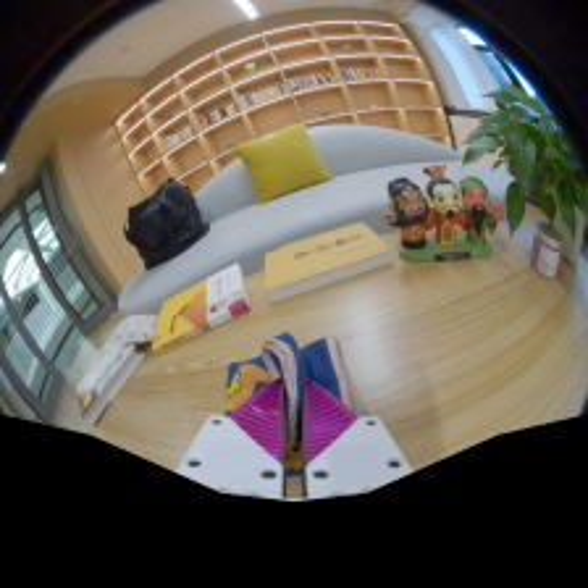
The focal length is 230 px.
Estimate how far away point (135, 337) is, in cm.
35.1
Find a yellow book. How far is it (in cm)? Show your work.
Pixel: (339, 253)
Opposite edges: (265, 278), (382, 239)
Size in the image = √((382 − 265)² + (278 − 239)²) = 123 px
True size ≈ 20.5 cm
Distance = focal length × true size / size in the image = 230 × 20.5 / 123 = 38.3 cm
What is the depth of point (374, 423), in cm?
9.2
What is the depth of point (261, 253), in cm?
75.0
